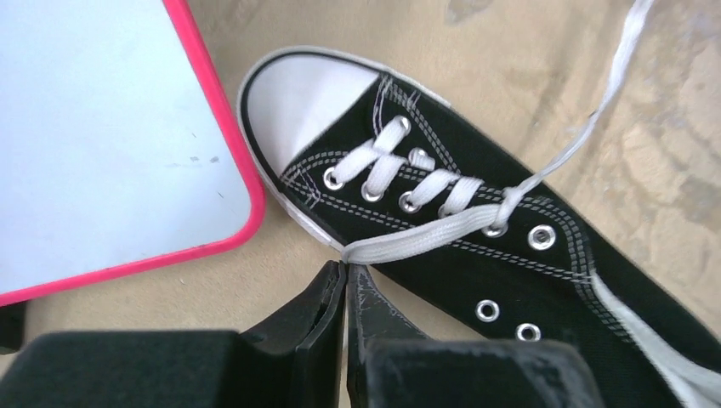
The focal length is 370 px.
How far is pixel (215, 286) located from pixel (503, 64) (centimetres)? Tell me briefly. It's about 19.9 centimetres.
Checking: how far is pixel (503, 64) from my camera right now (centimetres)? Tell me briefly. Its depth is about 20.9 centimetres.
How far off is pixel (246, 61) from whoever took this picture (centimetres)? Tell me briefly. Approximately 21.6 centimetres.
